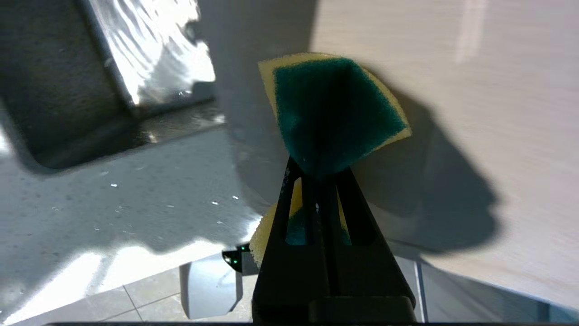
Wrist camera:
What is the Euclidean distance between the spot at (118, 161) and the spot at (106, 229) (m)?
approx. 0.056 metres
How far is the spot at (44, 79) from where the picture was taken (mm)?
approx. 275 millimetres
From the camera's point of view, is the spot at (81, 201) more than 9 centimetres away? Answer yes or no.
yes
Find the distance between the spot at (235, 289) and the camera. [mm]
approx. 984 millimetres
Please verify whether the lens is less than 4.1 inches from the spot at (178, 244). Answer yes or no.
no
